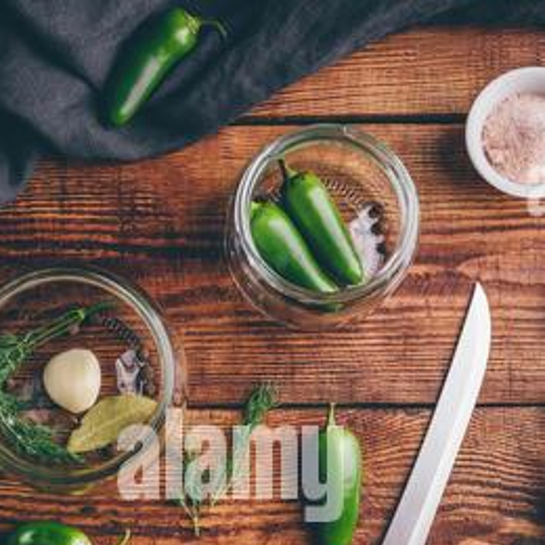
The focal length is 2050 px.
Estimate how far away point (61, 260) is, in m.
0.90
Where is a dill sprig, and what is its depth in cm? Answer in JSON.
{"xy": [229, 466], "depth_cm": 89.4}
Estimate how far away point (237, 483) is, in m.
0.90
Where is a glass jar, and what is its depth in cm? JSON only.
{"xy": [114, 349], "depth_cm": 89.4}
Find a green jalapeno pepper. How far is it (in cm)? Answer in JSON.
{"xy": [338, 487], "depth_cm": 88.8}
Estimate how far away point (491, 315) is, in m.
0.90
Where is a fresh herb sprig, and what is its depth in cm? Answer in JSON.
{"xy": [7, 401], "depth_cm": 88.5}
